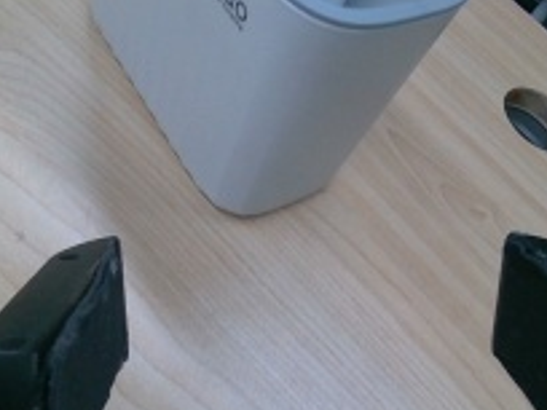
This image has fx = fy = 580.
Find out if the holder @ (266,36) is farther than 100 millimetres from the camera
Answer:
yes
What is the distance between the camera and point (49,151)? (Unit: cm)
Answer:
about 23.9 centimetres
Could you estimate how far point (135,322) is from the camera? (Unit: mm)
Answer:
about 212 millimetres
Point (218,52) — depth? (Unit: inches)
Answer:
about 7.6 inches
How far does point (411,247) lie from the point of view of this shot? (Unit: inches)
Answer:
about 10.7 inches
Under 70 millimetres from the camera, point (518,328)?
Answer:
no
